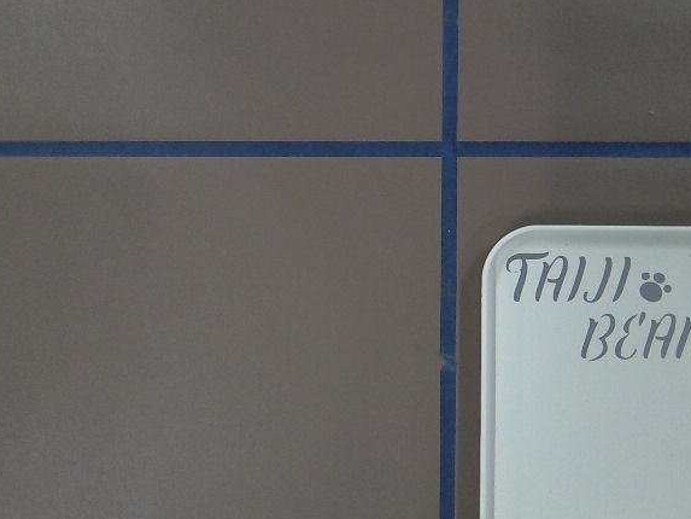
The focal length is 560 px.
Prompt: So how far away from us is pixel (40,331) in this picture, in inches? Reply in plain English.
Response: The photo places pixel (40,331) at a depth of 14.7 in.

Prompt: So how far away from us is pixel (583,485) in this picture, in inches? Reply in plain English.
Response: The photo places pixel (583,485) at a depth of 14.0 in.

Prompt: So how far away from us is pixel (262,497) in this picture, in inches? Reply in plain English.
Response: The photo places pixel (262,497) at a depth of 14.5 in.

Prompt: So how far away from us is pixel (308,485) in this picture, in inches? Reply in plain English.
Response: The photo places pixel (308,485) at a depth of 14.4 in.

